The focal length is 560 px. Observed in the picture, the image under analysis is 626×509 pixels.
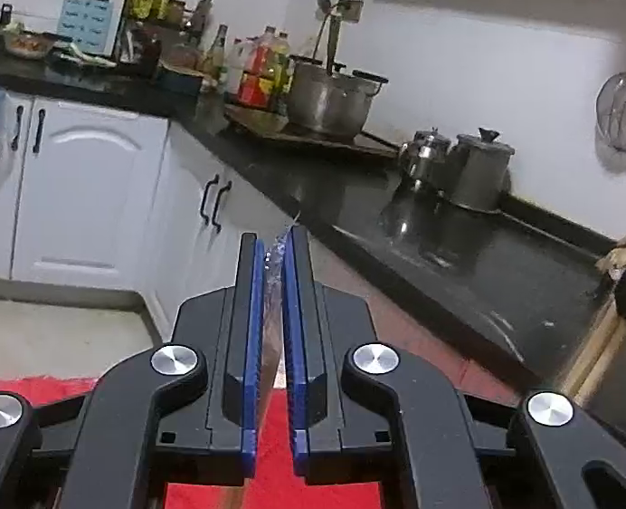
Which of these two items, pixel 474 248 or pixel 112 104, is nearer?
pixel 474 248

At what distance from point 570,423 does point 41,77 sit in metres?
1.589

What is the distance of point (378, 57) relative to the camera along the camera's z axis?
1.662m

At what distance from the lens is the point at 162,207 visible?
5.197 ft

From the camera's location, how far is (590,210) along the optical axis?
1072mm

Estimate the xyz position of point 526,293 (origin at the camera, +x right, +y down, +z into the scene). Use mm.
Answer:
(298, 66, 748)

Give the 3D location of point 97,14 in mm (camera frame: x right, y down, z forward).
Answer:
(-784, -847, 1772)

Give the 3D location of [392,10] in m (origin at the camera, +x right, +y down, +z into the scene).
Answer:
(0.260, -0.749, 1.613)

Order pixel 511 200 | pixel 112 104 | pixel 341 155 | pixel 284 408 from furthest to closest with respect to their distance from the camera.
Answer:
pixel 112 104, pixel 341 155, pixel 511 200, pixel 284 408

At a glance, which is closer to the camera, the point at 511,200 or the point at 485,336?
the point at 485,336

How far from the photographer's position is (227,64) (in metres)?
1.969

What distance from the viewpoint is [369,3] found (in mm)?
1711

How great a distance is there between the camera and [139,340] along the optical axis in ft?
5.473

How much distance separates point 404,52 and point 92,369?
1282 millimetres

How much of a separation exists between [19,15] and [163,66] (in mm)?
577

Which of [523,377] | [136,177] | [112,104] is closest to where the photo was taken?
[523,377]

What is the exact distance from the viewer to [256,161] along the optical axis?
110.3cm

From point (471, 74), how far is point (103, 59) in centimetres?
127.6

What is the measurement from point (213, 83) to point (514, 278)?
1453mm

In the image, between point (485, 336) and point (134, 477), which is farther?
point (485, 336)

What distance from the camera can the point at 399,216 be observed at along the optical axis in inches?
38.97

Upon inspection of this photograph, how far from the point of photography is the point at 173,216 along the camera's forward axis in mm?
1505

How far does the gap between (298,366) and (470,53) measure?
4.664ft
